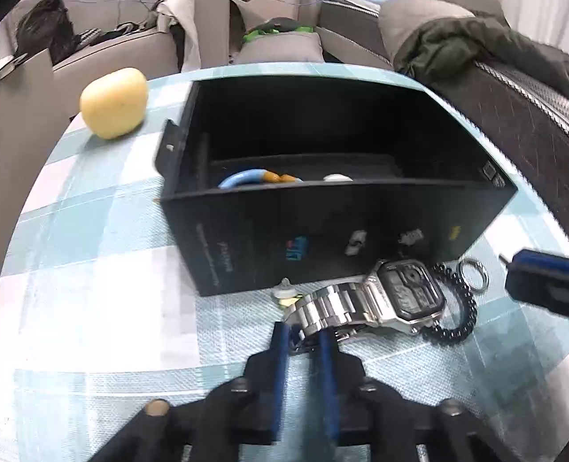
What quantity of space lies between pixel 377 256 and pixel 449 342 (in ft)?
0.216

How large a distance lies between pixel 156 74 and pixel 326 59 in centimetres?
88.9

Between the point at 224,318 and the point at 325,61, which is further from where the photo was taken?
the point at 325,61

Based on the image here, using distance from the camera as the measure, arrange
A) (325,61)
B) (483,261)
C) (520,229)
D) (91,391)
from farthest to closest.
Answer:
(325,61)
(520,229)
(483,261)
(91,391)

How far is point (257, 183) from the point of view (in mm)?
191

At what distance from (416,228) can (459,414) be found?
89mm

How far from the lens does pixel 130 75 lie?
0.204 metres

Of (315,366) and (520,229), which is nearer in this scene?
(315,366)

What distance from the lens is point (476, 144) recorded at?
0.134 metres

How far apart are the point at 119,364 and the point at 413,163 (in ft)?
0.809

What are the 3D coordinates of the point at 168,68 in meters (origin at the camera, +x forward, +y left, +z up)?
(0.990, 0.527, 0.748)

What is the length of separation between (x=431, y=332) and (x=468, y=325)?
0.026 metres

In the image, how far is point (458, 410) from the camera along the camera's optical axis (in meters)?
0.053

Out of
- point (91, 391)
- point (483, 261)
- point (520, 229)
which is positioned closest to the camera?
point (91, 391)

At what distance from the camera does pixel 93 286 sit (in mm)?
138

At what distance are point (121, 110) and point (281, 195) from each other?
0.728 feet

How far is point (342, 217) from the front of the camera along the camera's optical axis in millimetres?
107

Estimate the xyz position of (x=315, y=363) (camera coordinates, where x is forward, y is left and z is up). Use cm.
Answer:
(12.0, -1.4, -6.3)

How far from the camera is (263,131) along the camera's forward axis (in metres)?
0.194

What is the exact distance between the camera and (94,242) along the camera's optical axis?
0.519 ft

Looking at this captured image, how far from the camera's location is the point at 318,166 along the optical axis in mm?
210

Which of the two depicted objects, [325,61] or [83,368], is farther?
[325,61]

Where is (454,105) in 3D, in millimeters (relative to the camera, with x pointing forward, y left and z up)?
(620, -479, 385)
